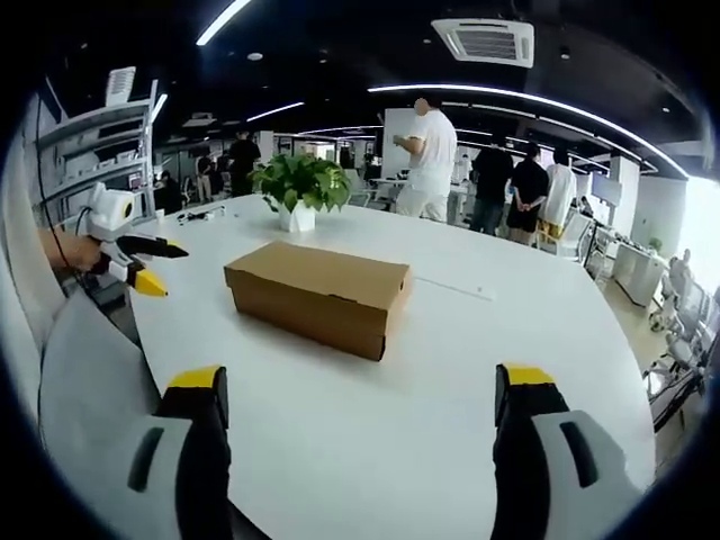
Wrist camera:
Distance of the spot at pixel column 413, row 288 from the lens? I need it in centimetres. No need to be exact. About 53 cm.
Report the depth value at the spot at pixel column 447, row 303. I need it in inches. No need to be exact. I'd estimate 19 in.
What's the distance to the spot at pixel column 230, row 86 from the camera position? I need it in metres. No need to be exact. I'd say 3.00 m.
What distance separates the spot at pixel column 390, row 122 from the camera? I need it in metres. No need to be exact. Maybe 5.04 m.
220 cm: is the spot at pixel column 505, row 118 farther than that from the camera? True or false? true
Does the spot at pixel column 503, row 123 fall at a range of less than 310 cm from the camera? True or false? false
